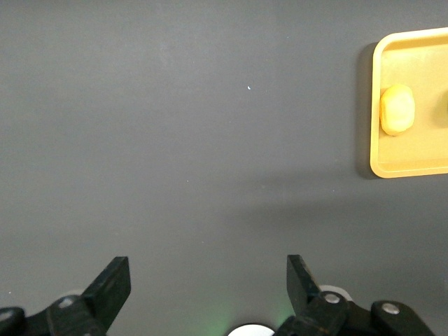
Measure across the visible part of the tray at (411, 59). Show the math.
Real size ≈ 26.0 cm
Edge pixels: (409, 32), (409, 176)
Size in pixels = 176 - 32 = 144 px
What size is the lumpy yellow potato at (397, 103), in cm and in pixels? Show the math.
Real size ≈ 9.2 cm
Edge pixels: (397, 84), (397, 134)
Size in pixels = 134 - 84 = 50 px
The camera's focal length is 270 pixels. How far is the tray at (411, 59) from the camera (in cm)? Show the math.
Distance = focal length * real size / size in pixels = 270 * 26.0 / 144 = 48.8 cm
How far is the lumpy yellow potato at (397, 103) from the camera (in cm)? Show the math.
Distance = focal length * real size / size in pixels = 270 * 9.2 / 50 = 49.7 cm
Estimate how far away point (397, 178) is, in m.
0.555
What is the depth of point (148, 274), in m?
0.629
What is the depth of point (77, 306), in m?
0.102
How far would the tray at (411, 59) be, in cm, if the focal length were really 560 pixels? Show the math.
Distance = focal length * real size / size in pixels = 560 * 26.0 / 144 = 101.1 cm
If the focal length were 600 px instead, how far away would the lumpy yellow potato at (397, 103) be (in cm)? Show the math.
Distance = focal length * real size / size in pixels = 600 * 9.2 / 50 = 110.4 cm
